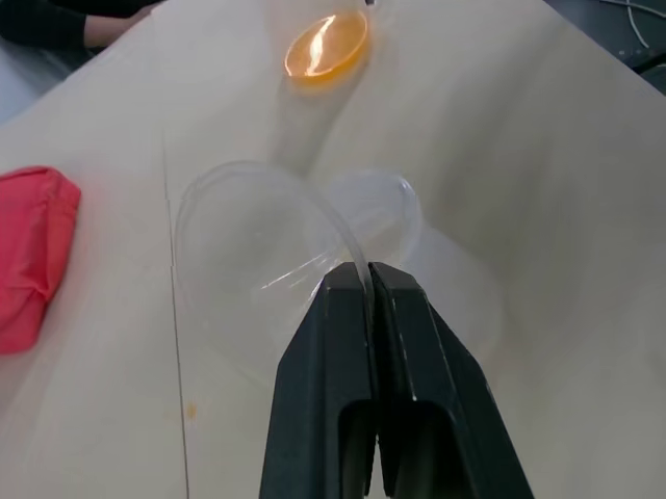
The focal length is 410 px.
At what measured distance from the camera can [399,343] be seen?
6.6 centimetres

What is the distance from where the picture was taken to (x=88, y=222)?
1.747 ft

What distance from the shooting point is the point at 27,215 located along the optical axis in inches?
18.52

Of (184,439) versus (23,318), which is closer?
(184,439)

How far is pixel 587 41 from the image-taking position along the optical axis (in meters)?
0.315

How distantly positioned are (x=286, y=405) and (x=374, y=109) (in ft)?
1.183

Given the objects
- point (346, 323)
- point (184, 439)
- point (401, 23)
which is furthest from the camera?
point (401, 23)

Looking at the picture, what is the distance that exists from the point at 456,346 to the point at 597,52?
343mm

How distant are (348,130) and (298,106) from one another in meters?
0.084

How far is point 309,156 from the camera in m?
0.393

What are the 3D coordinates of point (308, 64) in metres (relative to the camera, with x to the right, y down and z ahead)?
(-0.025, -0.199, 0.438)

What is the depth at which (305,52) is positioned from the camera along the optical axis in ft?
1.474

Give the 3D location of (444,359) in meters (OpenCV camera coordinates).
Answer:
(0.018, 0.017, 0.065)

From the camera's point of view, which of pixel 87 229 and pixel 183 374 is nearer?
pixel 183 374

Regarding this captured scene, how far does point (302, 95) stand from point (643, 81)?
0.984 ft

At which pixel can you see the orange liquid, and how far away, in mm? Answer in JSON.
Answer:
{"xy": [325, 47], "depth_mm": 439}

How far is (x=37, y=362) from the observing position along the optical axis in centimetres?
44.1

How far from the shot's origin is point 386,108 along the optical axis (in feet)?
1.234
